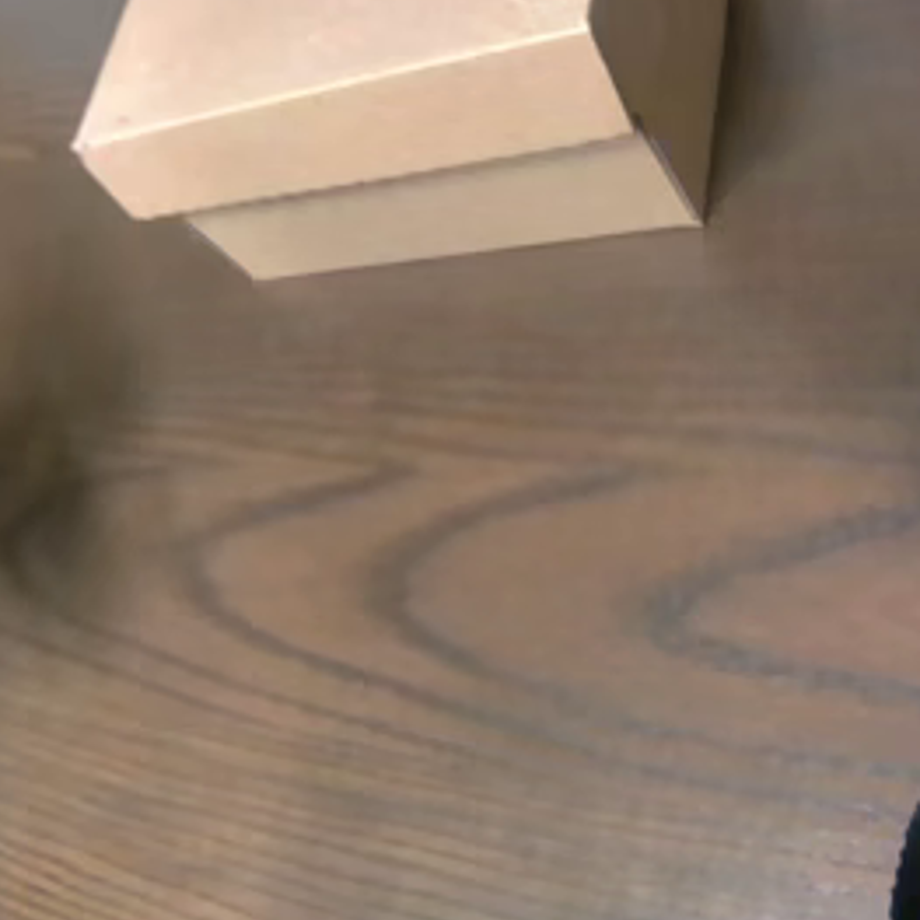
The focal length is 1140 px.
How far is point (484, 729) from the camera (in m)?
0.353
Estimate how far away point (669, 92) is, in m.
0.351
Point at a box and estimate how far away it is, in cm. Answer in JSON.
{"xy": [414, 71], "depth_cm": 32.6}
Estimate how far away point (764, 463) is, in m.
0.336
